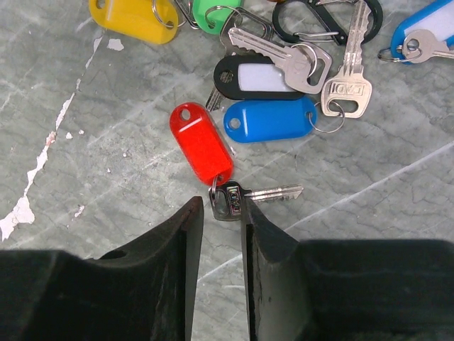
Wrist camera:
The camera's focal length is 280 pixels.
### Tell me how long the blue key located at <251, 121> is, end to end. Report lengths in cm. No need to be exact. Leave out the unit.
5

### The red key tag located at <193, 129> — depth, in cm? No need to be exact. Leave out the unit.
15

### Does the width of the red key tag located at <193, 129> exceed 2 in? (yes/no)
no

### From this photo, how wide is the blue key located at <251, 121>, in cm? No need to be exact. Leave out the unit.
2

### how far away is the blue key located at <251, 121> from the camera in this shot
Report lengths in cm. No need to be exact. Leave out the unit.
15

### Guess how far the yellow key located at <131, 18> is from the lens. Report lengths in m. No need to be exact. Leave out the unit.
0.14

